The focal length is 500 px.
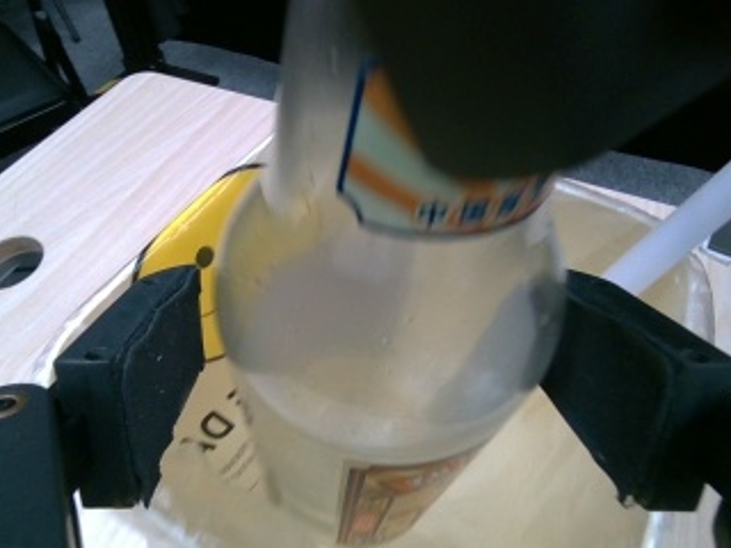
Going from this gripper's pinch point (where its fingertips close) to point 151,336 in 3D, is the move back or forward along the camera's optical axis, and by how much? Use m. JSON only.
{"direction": "back", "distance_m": 0.040}

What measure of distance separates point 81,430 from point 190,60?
5.694 feet

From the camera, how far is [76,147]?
418mm

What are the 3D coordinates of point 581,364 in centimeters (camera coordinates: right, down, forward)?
(3.7, 1.6, 8.8)

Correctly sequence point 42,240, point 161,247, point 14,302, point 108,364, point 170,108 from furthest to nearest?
1. point 170,108
2. point 42,240
3. point 14,302
4. point 161,247
5. point 108,364

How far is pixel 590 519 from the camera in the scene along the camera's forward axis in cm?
24.9

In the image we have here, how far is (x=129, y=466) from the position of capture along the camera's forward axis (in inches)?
2.68

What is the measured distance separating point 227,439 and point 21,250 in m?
0.259

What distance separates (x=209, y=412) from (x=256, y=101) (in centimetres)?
34.9

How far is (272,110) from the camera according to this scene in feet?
1.489

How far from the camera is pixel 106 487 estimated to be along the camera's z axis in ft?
0.224

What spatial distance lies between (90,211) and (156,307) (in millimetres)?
346

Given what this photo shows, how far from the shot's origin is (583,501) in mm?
255

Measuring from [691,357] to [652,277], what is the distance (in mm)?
101

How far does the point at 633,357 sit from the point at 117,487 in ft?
0.258

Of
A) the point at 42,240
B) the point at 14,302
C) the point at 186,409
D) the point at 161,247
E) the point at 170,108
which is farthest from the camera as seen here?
the point at 170,108

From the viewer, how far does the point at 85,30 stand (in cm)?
181.4

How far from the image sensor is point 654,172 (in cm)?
140.2

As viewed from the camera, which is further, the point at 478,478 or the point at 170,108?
the point at 170,108

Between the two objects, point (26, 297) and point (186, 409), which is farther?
point (26, 297)

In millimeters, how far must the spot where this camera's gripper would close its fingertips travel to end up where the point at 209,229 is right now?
86

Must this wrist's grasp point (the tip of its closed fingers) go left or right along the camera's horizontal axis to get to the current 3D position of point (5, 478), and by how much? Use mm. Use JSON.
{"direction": "left", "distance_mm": 39}

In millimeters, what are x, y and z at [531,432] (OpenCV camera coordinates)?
(89, 86, 275)

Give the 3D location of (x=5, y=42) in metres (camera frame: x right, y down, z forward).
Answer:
(-0.715, -0.462, 0.926)

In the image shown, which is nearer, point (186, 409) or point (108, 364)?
point (108, 364)

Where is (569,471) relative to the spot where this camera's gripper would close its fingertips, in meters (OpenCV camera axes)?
(0.104, 0.094, 0.149)

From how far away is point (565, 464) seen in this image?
0.871 ft
